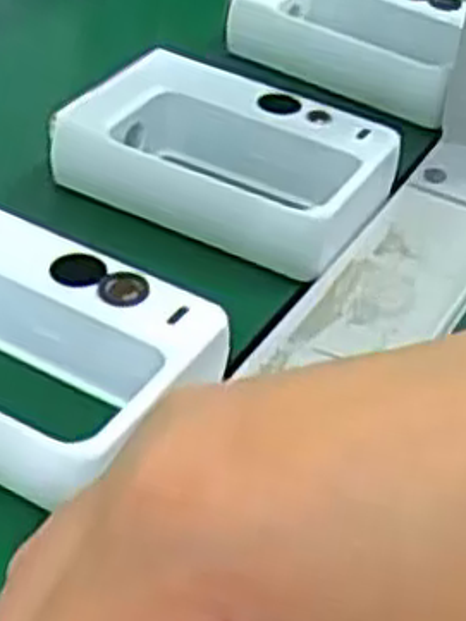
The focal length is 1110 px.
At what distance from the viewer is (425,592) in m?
0.14

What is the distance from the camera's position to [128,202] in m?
0.35

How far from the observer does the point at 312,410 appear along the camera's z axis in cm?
14.8

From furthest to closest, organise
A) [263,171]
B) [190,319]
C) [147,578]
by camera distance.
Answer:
[263,171] > [190,319] > [147,578]

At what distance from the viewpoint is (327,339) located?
30.8 cm

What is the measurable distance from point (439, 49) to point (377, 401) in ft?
1.04

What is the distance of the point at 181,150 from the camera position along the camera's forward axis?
37.4 cm

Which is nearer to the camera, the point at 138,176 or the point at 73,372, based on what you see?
the point at 73,372

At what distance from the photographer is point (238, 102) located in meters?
0.37

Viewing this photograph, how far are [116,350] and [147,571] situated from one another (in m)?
0.14

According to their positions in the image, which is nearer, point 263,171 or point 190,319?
point 190,319

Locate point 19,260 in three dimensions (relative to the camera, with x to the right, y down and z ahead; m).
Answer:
(-0.055, -0.013, 0.287)

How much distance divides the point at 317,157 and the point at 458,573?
22.9 centimetres

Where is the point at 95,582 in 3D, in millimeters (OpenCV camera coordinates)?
(-18, 35, 144)

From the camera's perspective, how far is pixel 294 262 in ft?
1.08

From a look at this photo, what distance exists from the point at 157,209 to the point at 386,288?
0.07 meters

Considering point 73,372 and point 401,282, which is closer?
point 73,372

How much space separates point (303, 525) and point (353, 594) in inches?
0.44

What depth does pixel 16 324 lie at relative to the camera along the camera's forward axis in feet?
0.96

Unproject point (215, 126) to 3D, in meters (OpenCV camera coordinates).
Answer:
(-0.006, -0.060, 0.364)

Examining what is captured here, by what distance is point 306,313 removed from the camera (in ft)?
1.04

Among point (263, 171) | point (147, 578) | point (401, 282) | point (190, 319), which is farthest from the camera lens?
point (263, 171)
